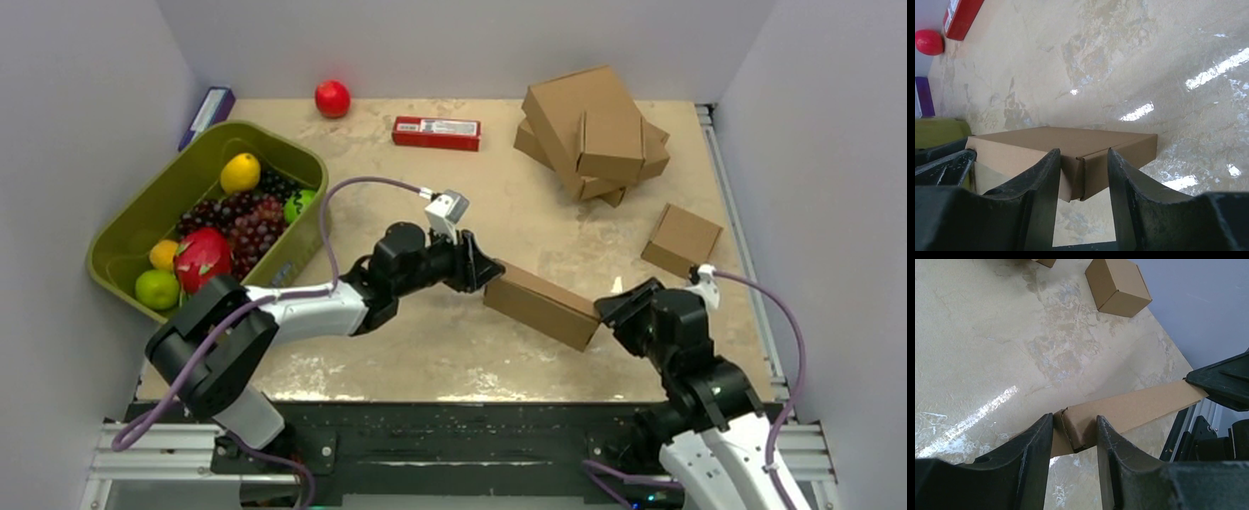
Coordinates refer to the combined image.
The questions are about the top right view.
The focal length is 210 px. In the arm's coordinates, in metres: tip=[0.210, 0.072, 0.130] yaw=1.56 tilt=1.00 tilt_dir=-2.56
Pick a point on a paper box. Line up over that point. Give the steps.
Paper box: pixel (1072, 144)
Going straight down, the gripper lands at: (1084, 153)
Gap right in the picture ≈ -0.034 m
Gap up in the picture ≈ 0.000 m
Picture right, in the arm's axes = (cos(yaw), sin(yaw)) = (cos(1.56), sin(1.56)) = (0.011, 1.000)
Picture up, in the arm's axes = (-sin(yaw), cos(yaw)) = (-1.000, 0.011)
Move = gap right × picture right + gap up × picture up = -0.034 × (0.011, 1.000) + 0.000 × (-1.000, 0.011) = (0.000, -0.034) m
Target = tip + move = (0.210, 0.072) + (0.000, -0.034) = (0.210, 0.038) m
Length of the move = √(0.000² + (-0.034)²) = 0.034 m
Lined up already (within 0.02 m)? 0.034 ≥ 0.02, so no
